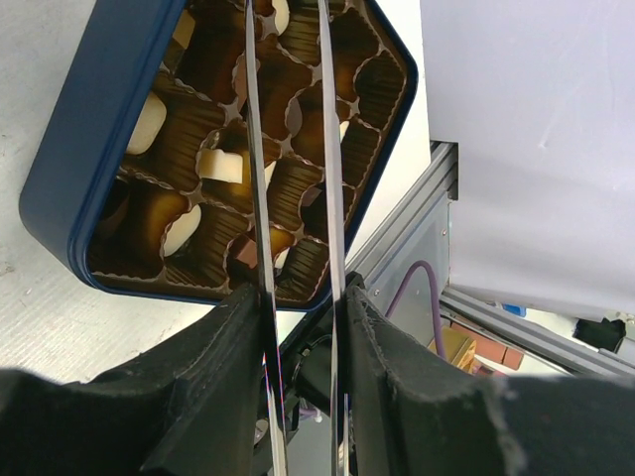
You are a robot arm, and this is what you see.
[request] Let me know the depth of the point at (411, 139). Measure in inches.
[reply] About 17.5 in.
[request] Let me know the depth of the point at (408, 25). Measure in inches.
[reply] About 14.4 in.
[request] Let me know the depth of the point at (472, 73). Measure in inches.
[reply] About 17.7 in.
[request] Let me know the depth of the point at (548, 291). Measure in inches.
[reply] About 25.2 in.
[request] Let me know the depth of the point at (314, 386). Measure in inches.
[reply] About 15.1 in.
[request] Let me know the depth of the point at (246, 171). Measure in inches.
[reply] About 9.3 in.
